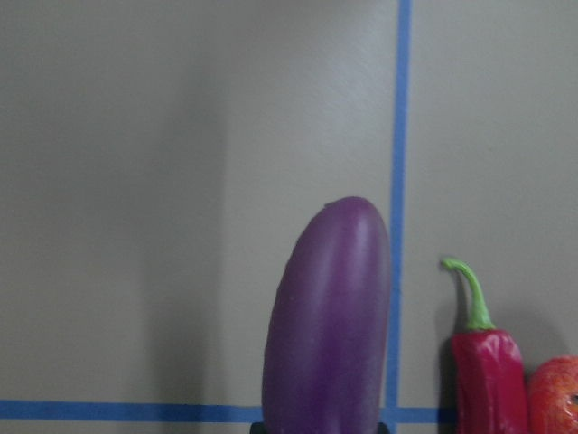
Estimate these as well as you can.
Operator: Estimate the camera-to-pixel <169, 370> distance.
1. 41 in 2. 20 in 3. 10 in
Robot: 3. 10 in
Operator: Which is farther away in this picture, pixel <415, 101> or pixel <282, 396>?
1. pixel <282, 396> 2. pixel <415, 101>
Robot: 2. pixel <415, 101>
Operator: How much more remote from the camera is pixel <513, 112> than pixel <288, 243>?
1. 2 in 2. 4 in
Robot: 1. 2 in
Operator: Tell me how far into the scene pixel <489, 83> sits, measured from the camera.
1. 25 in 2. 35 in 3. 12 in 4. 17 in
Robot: 3. 12 in
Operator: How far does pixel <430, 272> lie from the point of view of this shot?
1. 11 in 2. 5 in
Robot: 1. 11 in
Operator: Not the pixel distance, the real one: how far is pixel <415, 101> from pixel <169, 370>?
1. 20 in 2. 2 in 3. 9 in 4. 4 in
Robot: 3. 9 in
